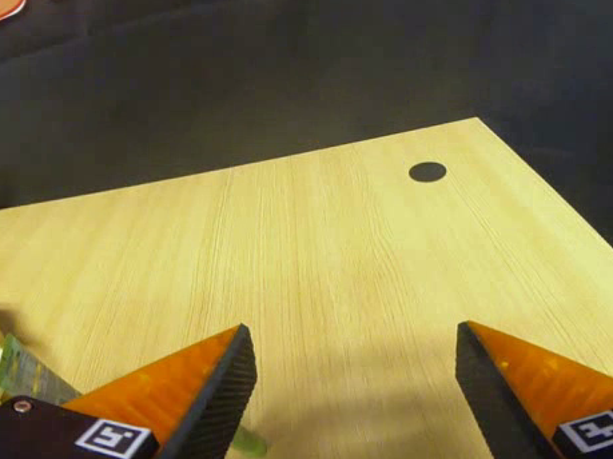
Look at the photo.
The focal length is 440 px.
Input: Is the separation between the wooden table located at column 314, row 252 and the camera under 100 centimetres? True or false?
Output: True
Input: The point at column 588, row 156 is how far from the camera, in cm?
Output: 64.0 centimetres
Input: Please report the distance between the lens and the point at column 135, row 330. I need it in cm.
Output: 45.8 centimetres
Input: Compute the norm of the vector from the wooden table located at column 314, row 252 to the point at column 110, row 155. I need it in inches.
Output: 16.2 inches
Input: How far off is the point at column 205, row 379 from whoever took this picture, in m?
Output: 0.127 metres
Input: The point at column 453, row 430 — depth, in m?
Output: 0.297 metres
